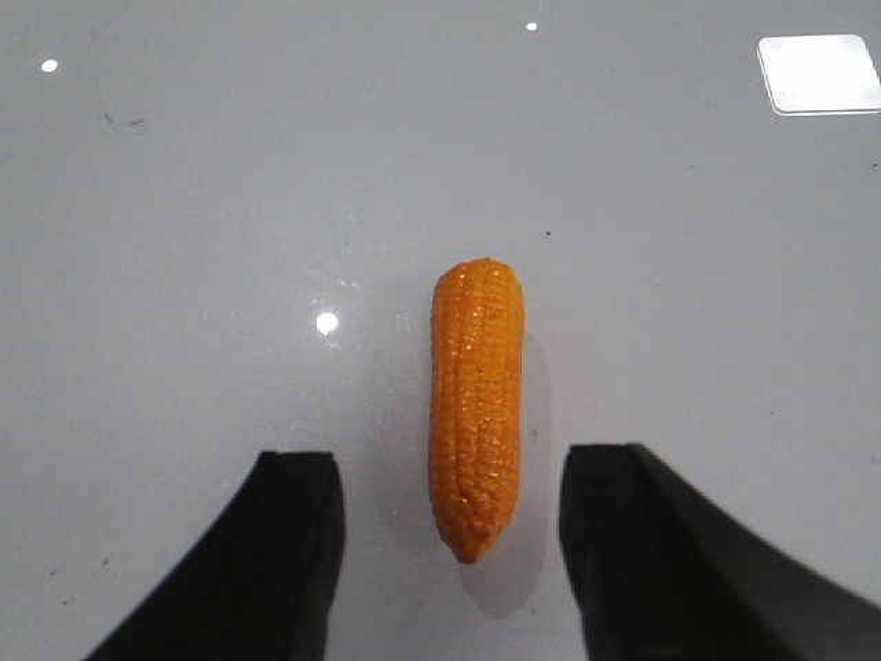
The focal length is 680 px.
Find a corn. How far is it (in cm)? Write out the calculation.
Pixel: (478, 316)
Edge pixels: (473, 561), (479, 259)
Apparent size = √((479 - 473)² + (561 - 259)²) = 302 px
Real size ≈ 12.7 cm
Depth = focal length · real size / apparent size = 680 · 12.7 / 302 = 28.6 cm
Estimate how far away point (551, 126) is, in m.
0.414
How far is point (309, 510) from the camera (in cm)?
9.6
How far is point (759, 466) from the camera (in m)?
0.300
